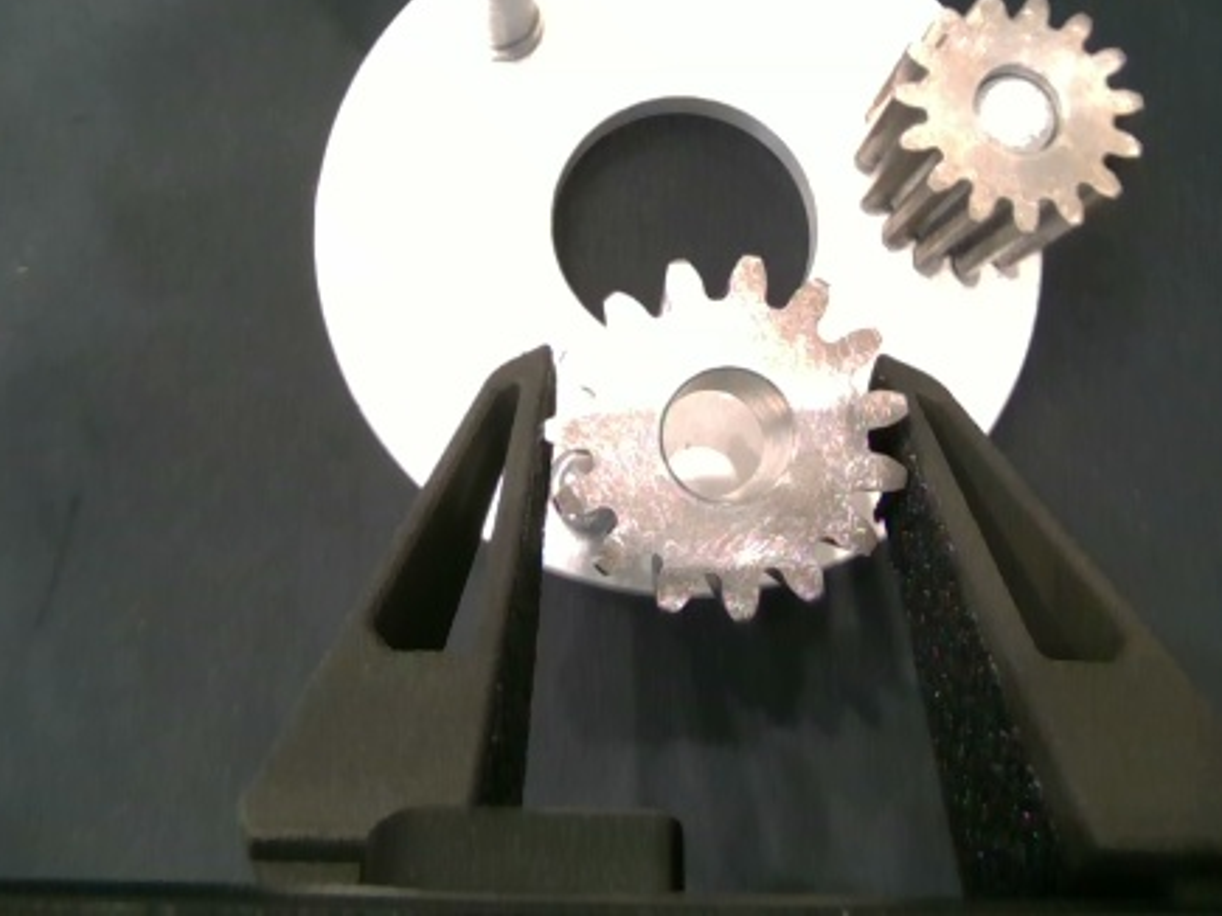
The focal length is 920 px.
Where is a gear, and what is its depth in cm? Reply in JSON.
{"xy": [712, 456], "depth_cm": 11.1}
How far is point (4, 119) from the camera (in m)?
0.17
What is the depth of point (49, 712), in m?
0.16
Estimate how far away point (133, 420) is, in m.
0.17
